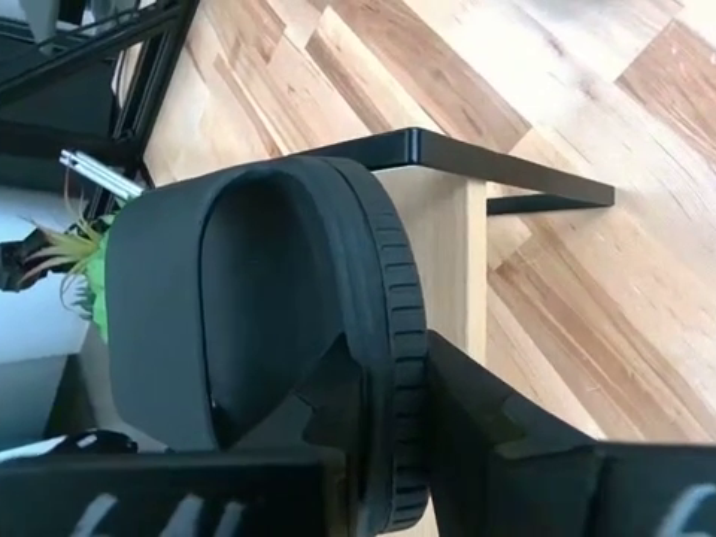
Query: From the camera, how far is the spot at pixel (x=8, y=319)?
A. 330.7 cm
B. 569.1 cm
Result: A
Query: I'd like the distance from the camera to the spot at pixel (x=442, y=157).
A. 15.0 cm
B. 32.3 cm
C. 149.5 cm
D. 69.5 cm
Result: A
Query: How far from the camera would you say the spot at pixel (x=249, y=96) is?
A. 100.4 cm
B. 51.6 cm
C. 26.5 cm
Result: B
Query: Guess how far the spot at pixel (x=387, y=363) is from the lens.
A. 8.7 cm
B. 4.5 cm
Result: A
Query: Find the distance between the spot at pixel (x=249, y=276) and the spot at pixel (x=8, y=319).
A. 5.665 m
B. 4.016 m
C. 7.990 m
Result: B
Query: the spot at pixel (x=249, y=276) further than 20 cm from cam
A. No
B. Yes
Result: A
